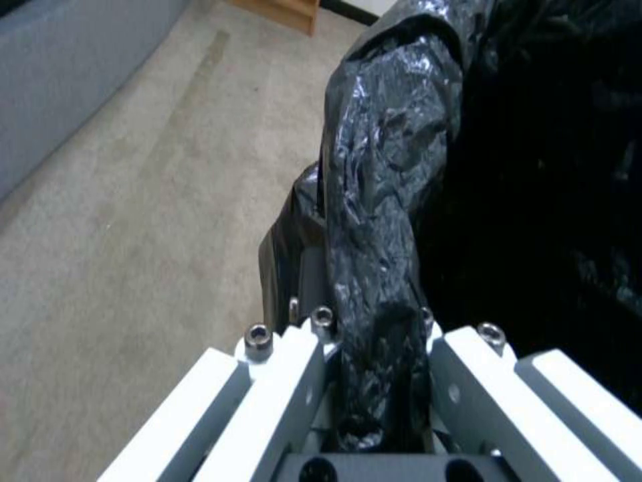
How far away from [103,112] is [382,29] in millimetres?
765

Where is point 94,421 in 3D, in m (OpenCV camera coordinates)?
(-0.279, 0.168, 0.401)

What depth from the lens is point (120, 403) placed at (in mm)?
419

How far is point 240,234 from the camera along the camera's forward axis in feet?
2.054

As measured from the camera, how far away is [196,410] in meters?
0.070

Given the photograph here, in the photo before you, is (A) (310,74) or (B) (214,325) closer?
(B) (214,325)

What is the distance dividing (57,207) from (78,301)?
6.16 inches

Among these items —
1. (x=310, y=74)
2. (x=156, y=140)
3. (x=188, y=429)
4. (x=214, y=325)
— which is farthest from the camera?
(x=310, y=74)

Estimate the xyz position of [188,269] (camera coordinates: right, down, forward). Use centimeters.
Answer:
(-22.3, 3.7, 55.3)

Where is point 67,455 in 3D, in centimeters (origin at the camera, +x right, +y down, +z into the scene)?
(-29.4, 18.7, 37.6)

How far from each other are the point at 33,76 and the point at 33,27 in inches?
2.12

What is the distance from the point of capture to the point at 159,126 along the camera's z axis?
2.385 ft

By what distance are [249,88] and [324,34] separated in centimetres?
54.6

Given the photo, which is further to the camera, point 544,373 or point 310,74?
point 310,74

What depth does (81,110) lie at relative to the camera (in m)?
0.636

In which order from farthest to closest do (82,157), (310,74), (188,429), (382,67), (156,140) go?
(310,74), (156,140), (82,157), (382,67), (188,429)

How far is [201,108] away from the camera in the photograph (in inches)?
31.86

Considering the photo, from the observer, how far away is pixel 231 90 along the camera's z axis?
897mm

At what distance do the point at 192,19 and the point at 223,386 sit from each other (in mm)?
1199

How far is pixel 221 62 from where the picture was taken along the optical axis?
96.3 centimetres

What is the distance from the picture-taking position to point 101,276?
50.2 cm

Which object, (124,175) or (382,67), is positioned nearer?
(382,67)

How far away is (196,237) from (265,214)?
0.469 feet
